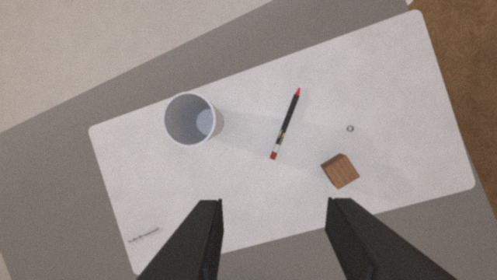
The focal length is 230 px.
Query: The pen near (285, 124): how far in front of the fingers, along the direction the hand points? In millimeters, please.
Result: Roughly 266 millimeters.
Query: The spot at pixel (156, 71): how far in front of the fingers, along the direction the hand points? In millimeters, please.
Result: Roughly 327 millimeters.
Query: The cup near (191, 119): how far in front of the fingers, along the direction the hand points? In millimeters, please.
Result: Roughly 272 millimeters.
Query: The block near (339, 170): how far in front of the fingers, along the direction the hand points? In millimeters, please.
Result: Roughly 212 millimeters.
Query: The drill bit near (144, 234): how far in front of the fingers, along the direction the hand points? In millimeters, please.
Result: Roughly 241 millimeters.
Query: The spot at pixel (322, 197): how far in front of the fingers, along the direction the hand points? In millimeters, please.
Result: Roughly 234 millimeters.
